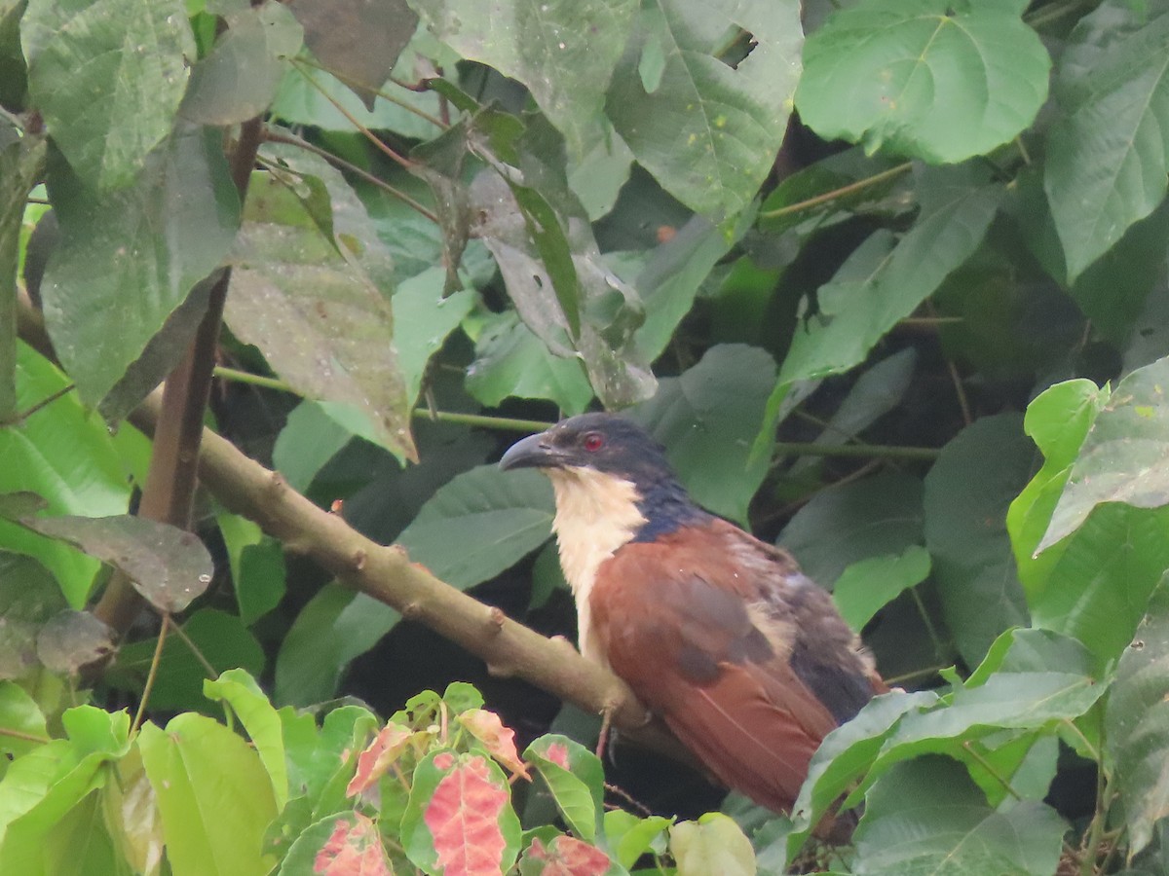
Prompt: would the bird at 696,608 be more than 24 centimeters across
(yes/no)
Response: no

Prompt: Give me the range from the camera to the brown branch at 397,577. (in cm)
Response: 95.1

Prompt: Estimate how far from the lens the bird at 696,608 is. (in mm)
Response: 1236

